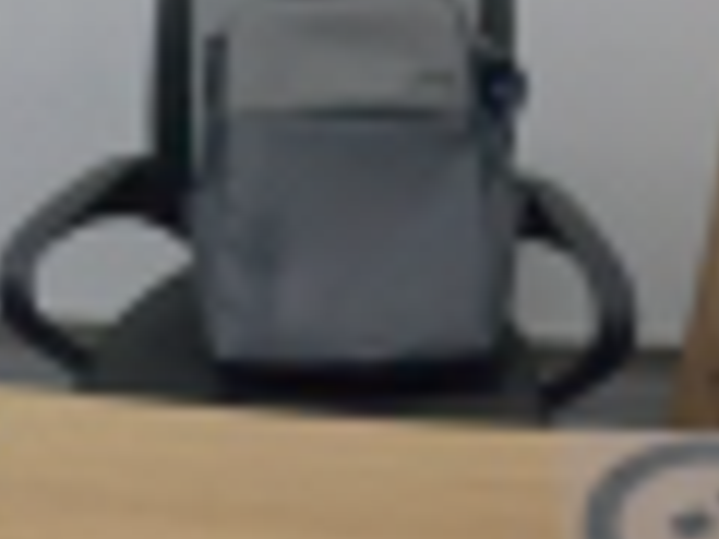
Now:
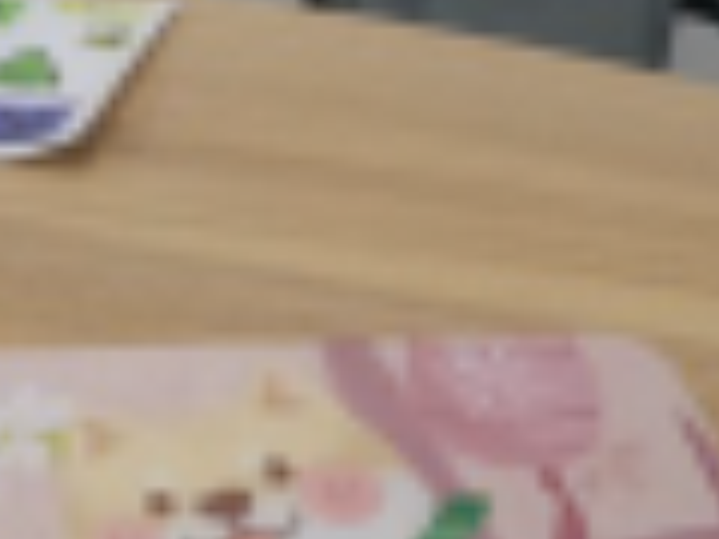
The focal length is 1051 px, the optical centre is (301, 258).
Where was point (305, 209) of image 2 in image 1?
out of view
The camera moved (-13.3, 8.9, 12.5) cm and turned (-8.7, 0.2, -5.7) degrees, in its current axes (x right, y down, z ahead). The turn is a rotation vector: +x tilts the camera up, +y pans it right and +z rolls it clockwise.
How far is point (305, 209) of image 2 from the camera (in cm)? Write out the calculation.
Same point in image 1: out of view, so can't triangulate
Depth ≈ 34.3 cm
